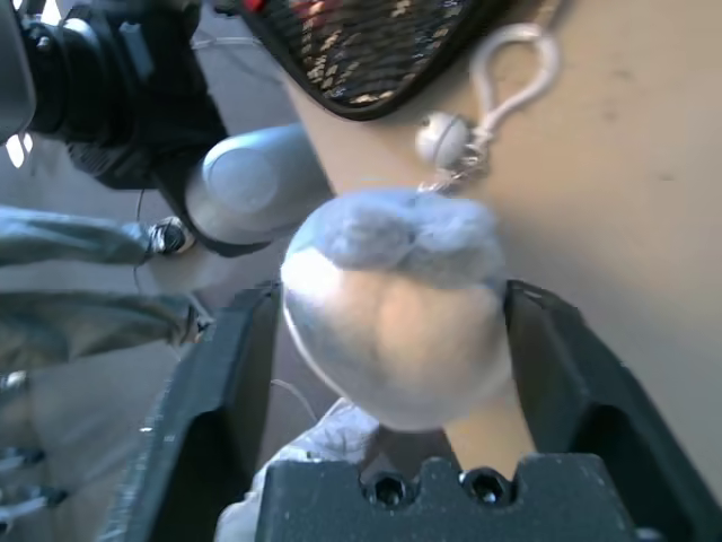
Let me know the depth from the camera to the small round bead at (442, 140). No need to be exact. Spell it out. seventeen centimetres
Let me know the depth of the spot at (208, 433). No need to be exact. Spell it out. eight centimetres
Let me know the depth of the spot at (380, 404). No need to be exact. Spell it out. fourteen centimetres
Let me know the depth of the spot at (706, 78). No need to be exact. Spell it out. thirteen centimetres
